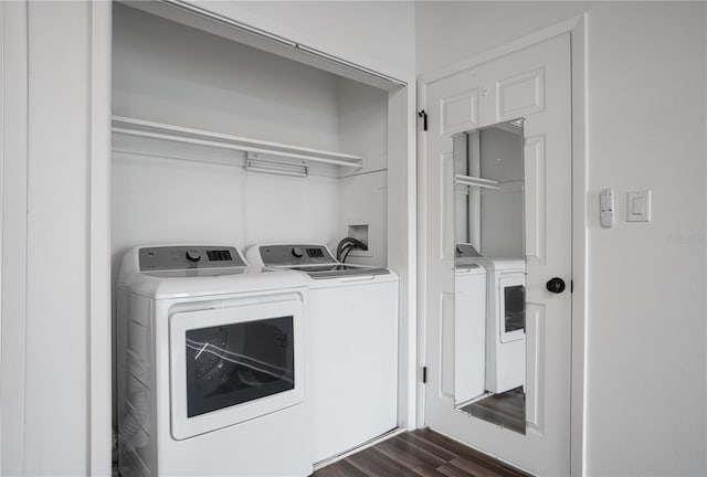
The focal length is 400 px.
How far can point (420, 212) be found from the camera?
2400 millimetres

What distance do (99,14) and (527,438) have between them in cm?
247

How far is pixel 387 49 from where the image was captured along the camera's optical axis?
2307 millimetres

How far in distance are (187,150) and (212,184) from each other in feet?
0.78

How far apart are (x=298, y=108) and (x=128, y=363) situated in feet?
6.38

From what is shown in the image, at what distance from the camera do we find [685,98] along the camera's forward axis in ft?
4.77

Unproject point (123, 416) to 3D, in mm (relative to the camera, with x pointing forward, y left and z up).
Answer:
(1810, 1042, -807)

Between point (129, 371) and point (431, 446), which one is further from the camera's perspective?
point (431, 446)

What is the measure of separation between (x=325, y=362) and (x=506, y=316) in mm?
945

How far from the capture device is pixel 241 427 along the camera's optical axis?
1636mm

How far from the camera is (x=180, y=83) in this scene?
2338 mm

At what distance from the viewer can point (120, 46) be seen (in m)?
2.13

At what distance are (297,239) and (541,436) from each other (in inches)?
71.9

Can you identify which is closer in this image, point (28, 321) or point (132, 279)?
point (28, 321)

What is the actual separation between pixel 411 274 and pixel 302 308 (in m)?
0.82

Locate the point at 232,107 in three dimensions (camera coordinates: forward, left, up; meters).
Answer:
(2.55, 0.77, 0.83)

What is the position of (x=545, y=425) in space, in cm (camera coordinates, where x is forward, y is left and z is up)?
(184, -88, -86)

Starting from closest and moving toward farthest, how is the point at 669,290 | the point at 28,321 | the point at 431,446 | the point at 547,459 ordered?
1. the point at 28,321
2. the point at 669,290
3. the point at 547,459
4. the point at 431,446

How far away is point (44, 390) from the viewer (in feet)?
4.22

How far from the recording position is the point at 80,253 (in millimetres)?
1348

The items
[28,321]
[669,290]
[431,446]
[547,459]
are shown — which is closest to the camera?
[28,321]

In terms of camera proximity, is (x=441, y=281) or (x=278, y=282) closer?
(x=278, y=282)

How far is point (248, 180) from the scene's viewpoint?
8.43 feet
